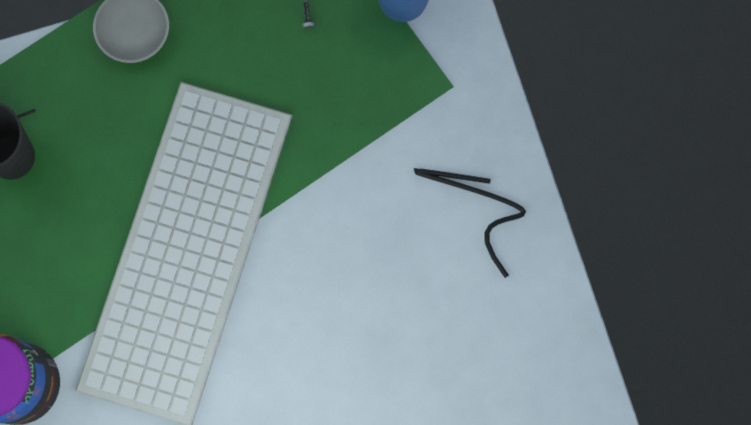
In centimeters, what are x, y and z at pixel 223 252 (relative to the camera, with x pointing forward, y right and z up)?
(146.2, -16.5, -4.4)

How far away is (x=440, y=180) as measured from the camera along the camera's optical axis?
1.492 m

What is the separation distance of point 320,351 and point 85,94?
0.392 m

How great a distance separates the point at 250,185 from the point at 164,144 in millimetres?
106

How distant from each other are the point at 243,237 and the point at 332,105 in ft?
0.591

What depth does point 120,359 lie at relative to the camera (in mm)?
1443

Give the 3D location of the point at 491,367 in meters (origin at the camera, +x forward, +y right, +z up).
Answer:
(1.461, 0.126, -0.168)

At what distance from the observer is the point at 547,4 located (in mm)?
2428

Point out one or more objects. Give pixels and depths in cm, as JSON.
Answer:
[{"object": "keyboard", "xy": [184, 255], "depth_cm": 146.1}, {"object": "bolt", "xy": [308, 22], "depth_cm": 151.3}]

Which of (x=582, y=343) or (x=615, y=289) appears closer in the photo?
(x=582, y=343)

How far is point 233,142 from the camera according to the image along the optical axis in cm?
148.4

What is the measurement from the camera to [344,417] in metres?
1.450

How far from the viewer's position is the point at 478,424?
1.450 m

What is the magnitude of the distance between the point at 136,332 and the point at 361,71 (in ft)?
1.254

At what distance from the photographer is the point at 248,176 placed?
4.847ft

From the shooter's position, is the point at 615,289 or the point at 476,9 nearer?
the point at 476,9

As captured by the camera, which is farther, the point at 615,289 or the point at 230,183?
the point at 615,289

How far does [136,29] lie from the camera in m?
1.520
